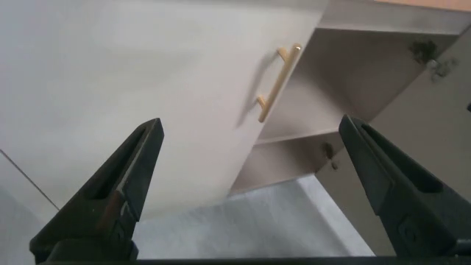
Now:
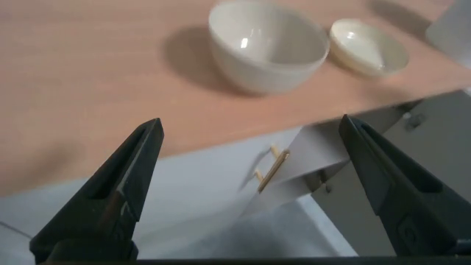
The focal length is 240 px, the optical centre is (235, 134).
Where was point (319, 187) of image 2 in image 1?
[324, 164]
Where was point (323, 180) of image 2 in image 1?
[329, 156]
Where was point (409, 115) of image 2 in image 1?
[435, 63]
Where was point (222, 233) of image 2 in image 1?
[216, 210]
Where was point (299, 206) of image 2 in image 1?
[301, 187]
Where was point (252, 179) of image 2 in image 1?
[252, 110]
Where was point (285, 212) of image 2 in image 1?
[287, 194]
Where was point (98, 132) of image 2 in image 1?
out of view
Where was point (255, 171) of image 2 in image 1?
[256, 95]
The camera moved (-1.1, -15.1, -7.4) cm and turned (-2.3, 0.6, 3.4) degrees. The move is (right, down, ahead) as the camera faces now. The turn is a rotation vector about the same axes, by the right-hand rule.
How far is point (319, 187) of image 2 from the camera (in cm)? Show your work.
Match in image 1: (324, 164)
Lens distortion: small
With the camera's turn undone = (324, 164) rotated by (2.3, -0.6, -3.4) degrees = (322, 149)
Disparity in y = 149 - 187 = -38 px
Pixels from centre = 149 - 134 = 15 px
Depth = (focal length * move down - pixels from centre * move ahead) / disparity = (240 * (-15.1) - 15 * (-7.4)) / (-38) = (-3624 - (-111)) / (-38) = -3513 / (-38) = 92.4 cm
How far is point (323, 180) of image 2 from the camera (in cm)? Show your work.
Match in image 1: (329, 156)
Lens distortion: small
With the camera's turn undone = (329, 156) rotated by (2.3, -0.6, -3.4) degrees = (327, 141)
Disparity in y = 141 - 180 = -39 px
Pixels from centre = 141 - 134 = 7 px
Depth = (focal length * move down - pixels from centre * move ahead) / disparity = (240 * (-15.1) - 7 * (-7.4)) / (-39) = (-3624 - (-51.8)) / (-39) = -3572.2 / (-39) = 91.6 cm
